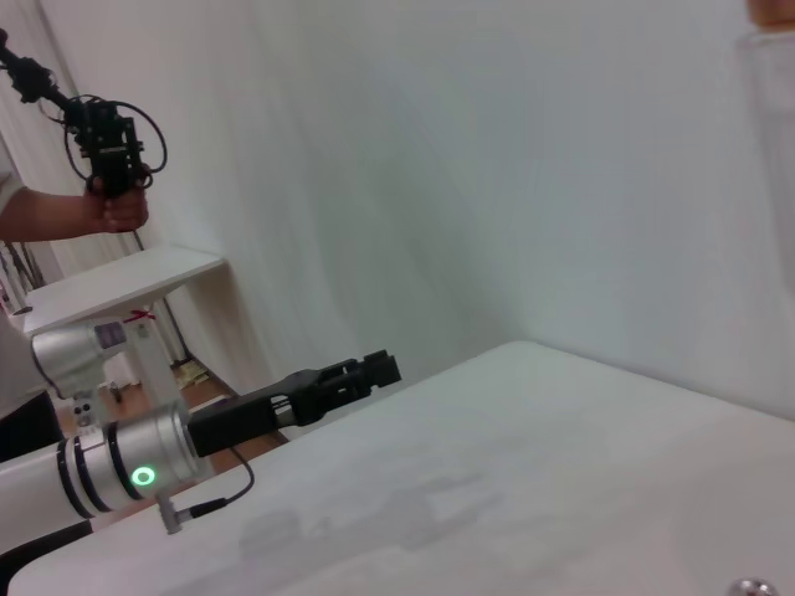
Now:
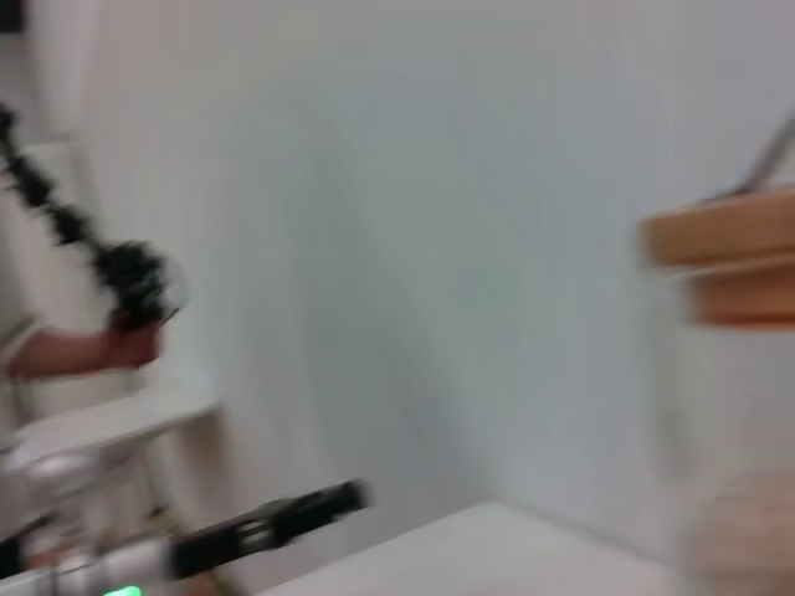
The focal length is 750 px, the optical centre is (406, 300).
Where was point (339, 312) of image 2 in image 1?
[334, 160]
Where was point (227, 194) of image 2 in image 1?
[202, 35]
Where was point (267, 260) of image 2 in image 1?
[252, 107]
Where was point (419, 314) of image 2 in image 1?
[420, 157]
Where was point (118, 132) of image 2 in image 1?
out of view
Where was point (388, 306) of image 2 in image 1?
[386, 150]
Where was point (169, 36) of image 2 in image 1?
out of view
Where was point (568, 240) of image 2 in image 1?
[588, 58]
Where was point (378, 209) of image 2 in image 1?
[368, 39]
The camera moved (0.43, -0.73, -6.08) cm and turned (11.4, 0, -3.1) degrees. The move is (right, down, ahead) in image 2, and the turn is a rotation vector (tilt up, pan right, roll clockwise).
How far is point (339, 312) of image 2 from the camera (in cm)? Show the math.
In image 1: (334, 160)
Lens distortion: small
With the camera's turn undone = (334, 160) rotated by (-11.4, 0, 3.1) degrees = (339, 307)
Shift in y = 307 - 312 = -5 px, too small to triangulate
Depth ~ 121.6 cm
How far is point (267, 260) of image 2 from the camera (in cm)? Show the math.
In image 1: (252, 107)
Lens distortion: small
With the camera's turn undone = (252, 107) rotated by (-11.4, 0, 3.1) degrees = (263, 253)
Shift in y = 253 - 260 = -7 px, too small to triangulate
Depth ~ 144.9 cm
